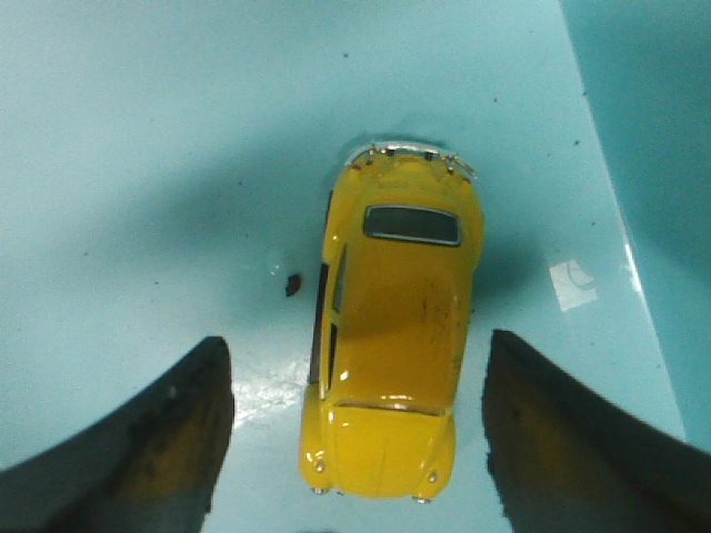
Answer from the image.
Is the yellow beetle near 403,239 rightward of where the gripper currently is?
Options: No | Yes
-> Yes
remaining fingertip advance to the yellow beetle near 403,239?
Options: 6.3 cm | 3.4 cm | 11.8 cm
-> 3.4 cm
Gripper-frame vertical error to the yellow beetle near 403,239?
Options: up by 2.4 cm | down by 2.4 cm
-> up by 2.4 cm
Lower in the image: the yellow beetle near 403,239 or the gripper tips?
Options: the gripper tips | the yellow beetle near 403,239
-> the gripper tips
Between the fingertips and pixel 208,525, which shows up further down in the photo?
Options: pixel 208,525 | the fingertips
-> pixel 208,525
